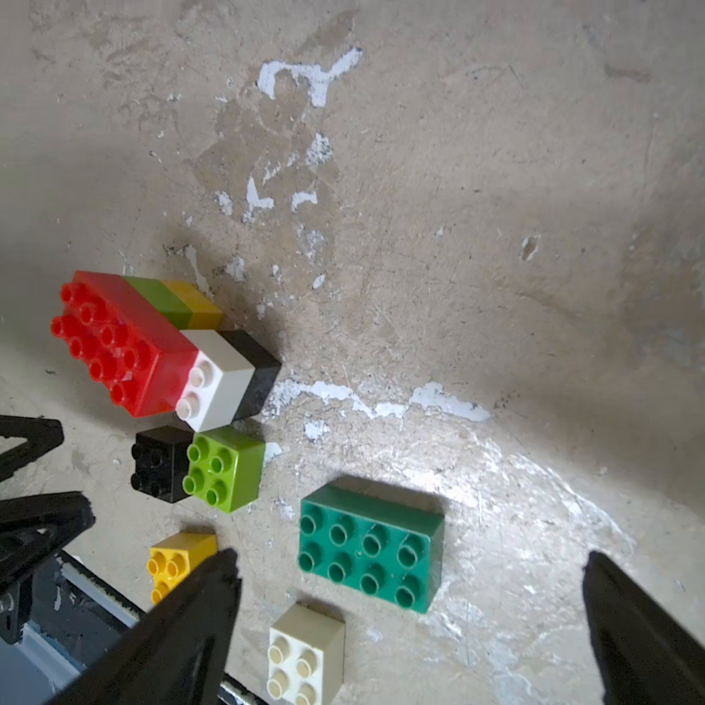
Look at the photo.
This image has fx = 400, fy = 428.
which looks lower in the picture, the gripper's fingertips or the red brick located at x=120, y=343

The gripper's fingertips

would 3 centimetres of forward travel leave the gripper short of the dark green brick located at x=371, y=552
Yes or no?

Yes

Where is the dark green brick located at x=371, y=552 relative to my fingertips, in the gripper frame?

Left: 14 millimetres, down: 56 millimetres and forward: 50 millimetres

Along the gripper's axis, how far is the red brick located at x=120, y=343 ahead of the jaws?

87 millimetres

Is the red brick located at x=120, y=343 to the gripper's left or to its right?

Left

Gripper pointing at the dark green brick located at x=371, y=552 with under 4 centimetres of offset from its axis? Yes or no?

No

